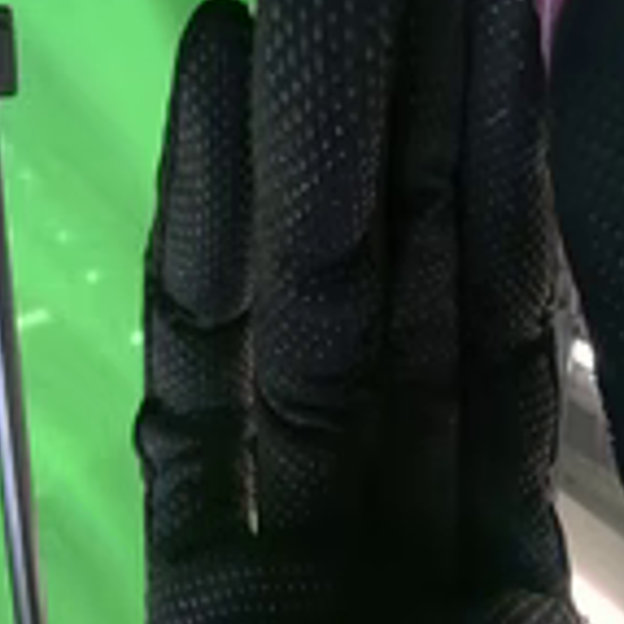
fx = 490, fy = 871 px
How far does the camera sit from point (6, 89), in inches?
12.4 inches

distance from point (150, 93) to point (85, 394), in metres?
0.401 metres

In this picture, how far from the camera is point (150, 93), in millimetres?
1099 millimetres

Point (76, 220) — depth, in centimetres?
105.5 centimetres

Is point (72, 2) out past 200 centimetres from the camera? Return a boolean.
False

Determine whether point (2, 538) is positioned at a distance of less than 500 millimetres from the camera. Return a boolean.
False

